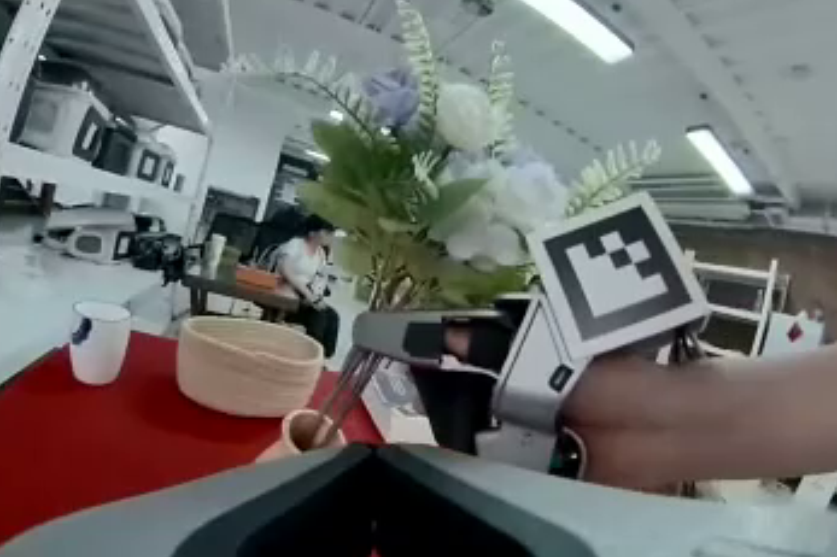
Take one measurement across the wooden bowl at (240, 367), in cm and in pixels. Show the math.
Real size: about 19.8 cm
Edge pixels: (176, 353), (318, 382)
Size in pixels = sqrt((318 - 176)^2 + (382 - 353)^2) = 145 px
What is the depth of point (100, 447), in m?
0.297
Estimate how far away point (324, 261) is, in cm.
275.5
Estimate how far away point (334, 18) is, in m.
2.908
